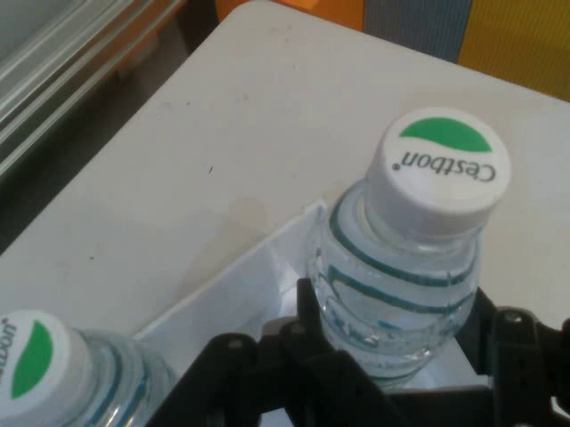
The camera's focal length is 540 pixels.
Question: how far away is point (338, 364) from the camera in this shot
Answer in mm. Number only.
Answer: 108

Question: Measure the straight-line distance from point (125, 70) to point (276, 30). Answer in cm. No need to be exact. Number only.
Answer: 25

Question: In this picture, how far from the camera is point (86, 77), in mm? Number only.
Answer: 603

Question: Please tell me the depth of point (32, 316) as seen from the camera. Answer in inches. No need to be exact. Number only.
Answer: 6

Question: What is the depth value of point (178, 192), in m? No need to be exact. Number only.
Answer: 0.42

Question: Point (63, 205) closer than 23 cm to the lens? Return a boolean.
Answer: false

